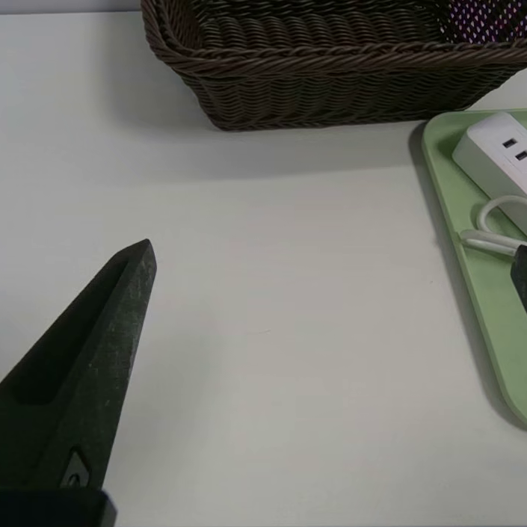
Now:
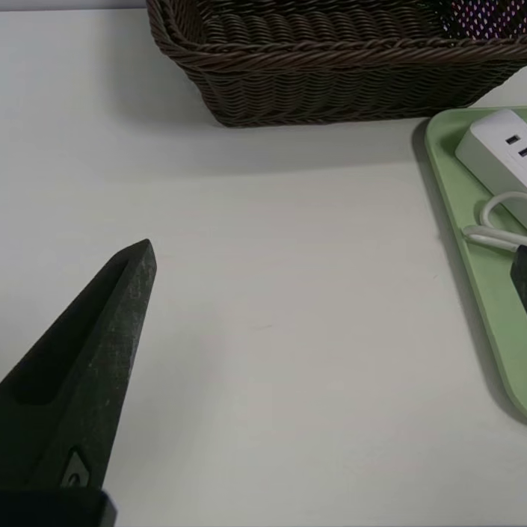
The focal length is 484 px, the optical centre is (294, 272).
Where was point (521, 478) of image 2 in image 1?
[518, 483]
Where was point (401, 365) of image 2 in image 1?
[398, 370]
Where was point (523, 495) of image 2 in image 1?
[520, 500]
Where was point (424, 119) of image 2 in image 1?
[421, 122]
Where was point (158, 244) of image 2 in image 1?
[156, 245]
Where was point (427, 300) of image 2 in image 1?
[424, 305]
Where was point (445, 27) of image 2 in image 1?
[442, 29]
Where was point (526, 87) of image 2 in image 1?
[523, 90]
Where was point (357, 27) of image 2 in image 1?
[354, 29]
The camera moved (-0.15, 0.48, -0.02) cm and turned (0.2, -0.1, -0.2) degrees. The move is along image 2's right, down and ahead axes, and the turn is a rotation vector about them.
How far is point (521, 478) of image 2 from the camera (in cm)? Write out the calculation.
Same point in image 1: (518, 483)
Lens distortion: small
With the camera's turn undone = (518, 483) rotated by (-0.2, 0.1, 0.2) degrees = (519, 486)
Parallax in y = 486 - 478 = 8 px, too small to triangulate
Estimated depth ≈ 28.6 cm
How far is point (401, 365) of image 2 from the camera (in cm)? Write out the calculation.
Same point in image 1: (398, 370)
Lens distortion: small
With the camera's turn undone = (398, 370) rotated by (-0.2, 0.1, 0.2) degrees = (399, 372)
Parallax in y = 372 - 365 = 7 px, too small to triangulate
Estimated depth ≈ 31.3 cm
